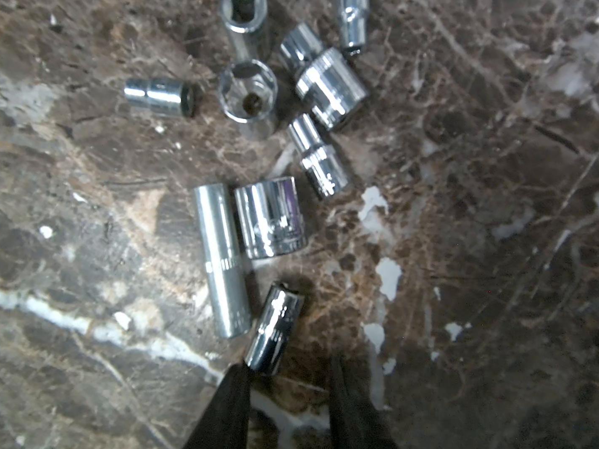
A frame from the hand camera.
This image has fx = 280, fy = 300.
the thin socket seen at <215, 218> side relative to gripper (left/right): Left.
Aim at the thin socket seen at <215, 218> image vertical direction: Up.
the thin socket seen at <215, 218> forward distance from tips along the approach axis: 0.014 m.
